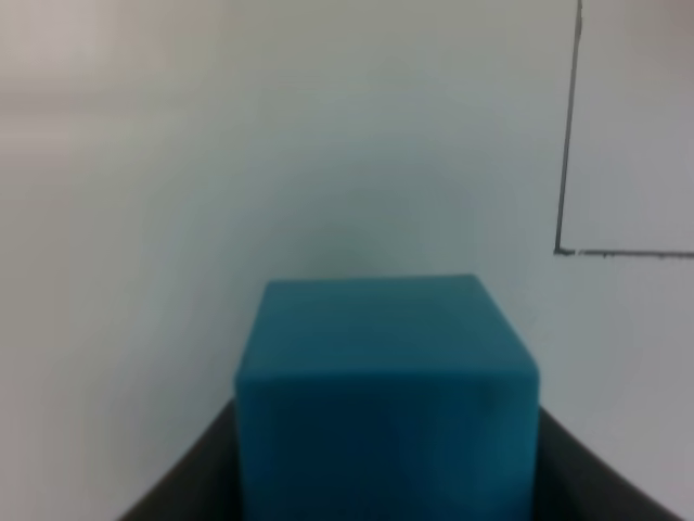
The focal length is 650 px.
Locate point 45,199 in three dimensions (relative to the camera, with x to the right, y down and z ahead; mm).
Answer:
(-103, -22, 226)

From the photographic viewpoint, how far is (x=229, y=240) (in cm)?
24.7

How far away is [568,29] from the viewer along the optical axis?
280 mm

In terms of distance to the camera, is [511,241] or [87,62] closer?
[87,62]

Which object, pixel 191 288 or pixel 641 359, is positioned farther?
pixel 641 359

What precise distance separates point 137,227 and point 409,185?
0.351ft

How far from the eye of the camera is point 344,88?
254 mm

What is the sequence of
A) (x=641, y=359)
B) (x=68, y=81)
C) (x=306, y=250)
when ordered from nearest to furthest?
(x=68, y=81)
(x=306, y=250)
(x=641, y=359)

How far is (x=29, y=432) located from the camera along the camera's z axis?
0.236 m

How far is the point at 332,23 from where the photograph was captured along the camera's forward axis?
0.820 feet

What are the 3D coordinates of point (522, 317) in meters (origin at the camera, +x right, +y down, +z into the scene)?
(0.079, 0.023, 0.293)

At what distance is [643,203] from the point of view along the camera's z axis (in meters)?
0.303

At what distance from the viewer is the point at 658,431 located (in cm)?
10.3

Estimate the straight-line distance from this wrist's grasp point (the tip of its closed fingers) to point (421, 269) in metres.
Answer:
0.159

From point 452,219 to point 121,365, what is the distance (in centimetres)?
14.3

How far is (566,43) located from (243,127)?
0.471 ft

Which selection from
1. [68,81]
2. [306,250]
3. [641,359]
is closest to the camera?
[68,81]

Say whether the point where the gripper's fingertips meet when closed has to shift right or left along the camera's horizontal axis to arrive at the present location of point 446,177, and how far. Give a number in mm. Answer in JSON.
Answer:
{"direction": "right", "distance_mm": 37}

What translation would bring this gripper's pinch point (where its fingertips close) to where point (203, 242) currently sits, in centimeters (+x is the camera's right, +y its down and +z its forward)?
(-5.7, -3.9, 12.4)

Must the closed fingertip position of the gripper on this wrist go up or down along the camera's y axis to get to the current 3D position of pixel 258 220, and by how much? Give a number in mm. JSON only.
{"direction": "up", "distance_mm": 47}

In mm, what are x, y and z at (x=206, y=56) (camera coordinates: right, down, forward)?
(-49, -74, 235)

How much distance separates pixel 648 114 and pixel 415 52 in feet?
0.382

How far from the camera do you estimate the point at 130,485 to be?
4.49 inches

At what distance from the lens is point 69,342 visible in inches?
9.26

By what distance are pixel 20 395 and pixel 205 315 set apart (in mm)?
69

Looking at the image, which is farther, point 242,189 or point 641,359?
point 641,359
